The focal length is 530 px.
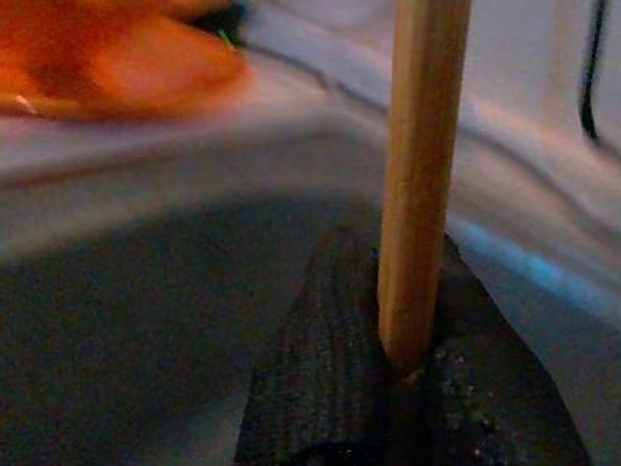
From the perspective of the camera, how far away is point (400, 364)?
0.07 meters

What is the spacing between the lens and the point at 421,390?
6.9 centimetres

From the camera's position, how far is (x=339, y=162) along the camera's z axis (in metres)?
0.32

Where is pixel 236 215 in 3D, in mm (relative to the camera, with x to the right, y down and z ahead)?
(-33, -8, 240)

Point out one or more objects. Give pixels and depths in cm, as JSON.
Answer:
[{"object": "thin wooden stick", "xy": [427, 128], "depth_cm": 5.9}]

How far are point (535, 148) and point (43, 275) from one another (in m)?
0.29

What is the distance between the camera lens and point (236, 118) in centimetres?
31.8

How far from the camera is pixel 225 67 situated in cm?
29.1

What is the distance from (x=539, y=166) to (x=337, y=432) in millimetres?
324

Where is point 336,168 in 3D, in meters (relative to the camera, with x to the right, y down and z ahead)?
(0.015, -0.038, 0.309)

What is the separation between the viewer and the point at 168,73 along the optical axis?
0.27 m

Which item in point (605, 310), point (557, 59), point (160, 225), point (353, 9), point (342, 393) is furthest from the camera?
point (353, 9)

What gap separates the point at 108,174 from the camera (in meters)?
0.22

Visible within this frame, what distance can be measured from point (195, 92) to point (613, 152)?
25.3 centimetres

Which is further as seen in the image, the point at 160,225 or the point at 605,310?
the point at 605,310

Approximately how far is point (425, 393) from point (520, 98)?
317 millimetres

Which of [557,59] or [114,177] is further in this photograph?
[557,59]

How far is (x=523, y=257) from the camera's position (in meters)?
0.29
